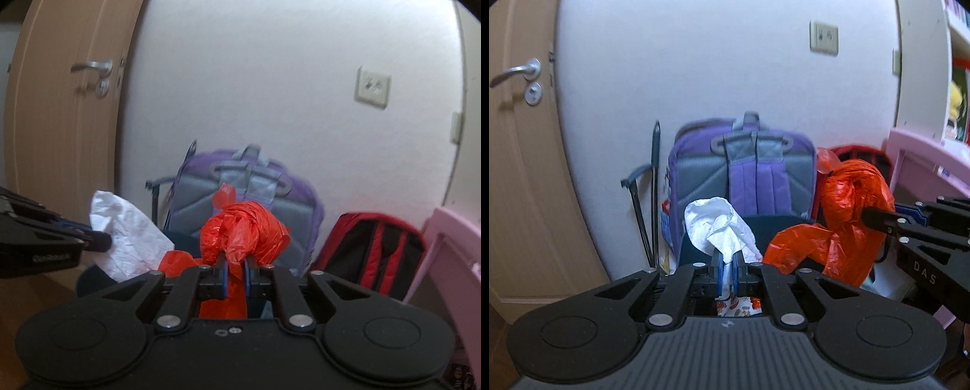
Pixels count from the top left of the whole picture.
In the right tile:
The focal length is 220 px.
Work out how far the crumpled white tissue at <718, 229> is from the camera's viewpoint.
Around 149 millimeters.
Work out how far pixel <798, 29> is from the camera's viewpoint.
Around 424 millimeters.
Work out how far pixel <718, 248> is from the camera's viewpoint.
Around 140 millimeters.
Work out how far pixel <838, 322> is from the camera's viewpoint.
Around 53 millimeters.
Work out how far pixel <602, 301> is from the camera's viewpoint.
Around 62 millimeters.
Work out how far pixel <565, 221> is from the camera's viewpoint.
Around 516 millimeters.
